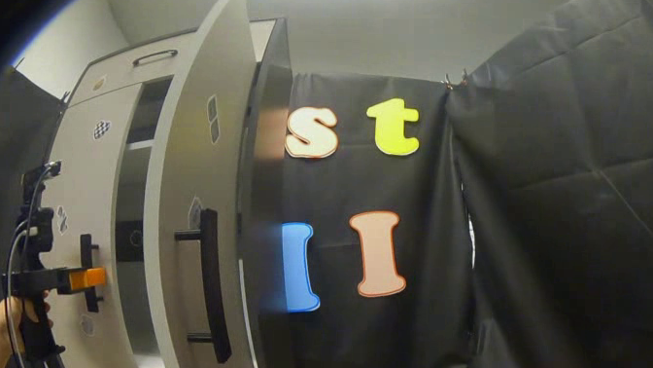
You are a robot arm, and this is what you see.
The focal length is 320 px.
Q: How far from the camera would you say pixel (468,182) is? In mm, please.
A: 989
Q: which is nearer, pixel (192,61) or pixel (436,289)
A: pixel (192,61)
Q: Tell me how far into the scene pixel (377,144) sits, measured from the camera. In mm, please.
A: 1172
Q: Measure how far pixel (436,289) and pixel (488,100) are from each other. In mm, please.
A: 764
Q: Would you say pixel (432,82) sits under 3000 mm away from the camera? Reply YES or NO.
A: YES
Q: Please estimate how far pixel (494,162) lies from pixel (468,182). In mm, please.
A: 163
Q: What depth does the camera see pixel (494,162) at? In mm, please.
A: 845
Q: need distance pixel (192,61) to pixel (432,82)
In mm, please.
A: 1227
